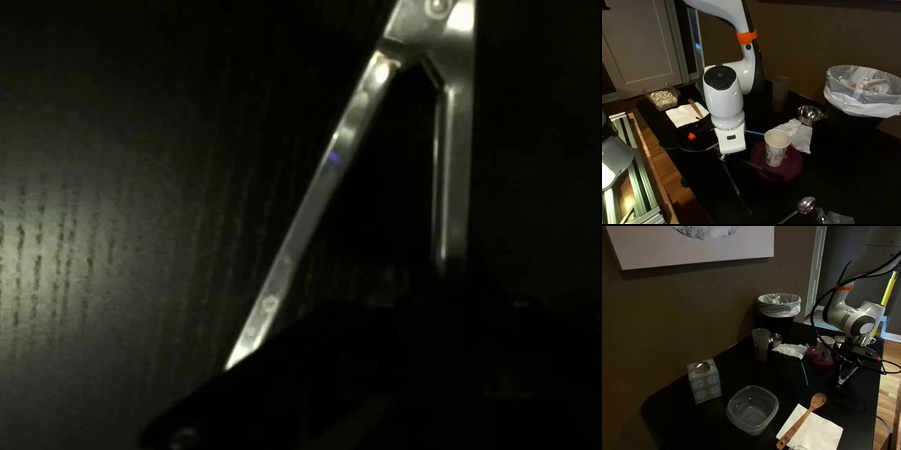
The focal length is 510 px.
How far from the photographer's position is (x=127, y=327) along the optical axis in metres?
0.167

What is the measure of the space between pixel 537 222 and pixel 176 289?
0.124 metres

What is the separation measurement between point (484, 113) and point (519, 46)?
0.074 feet

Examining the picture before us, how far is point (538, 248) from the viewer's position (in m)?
0.173

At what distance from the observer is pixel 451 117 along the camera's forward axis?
0.143m

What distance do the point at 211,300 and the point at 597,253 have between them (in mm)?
138

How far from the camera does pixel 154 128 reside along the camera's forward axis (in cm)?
15.0

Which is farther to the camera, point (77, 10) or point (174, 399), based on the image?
point (174, 399)

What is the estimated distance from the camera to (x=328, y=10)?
0.144m

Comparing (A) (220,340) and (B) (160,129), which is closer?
(B) (160,129)

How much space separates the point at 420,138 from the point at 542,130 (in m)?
0.043

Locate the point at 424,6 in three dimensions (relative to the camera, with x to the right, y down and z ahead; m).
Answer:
(0.034, -0.060, 0.137)

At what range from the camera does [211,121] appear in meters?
0.150

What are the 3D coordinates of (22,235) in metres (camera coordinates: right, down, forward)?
(-0.081, 0.003, 0.156)

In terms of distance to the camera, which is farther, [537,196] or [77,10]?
[537,196]

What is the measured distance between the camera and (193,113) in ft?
0.490

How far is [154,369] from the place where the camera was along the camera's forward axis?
0.567 feet

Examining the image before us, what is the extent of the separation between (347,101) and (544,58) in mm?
65

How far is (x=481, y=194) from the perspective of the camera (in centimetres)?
16.5

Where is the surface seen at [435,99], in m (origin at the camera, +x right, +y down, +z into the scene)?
(0.041, -0.038, 0.150)
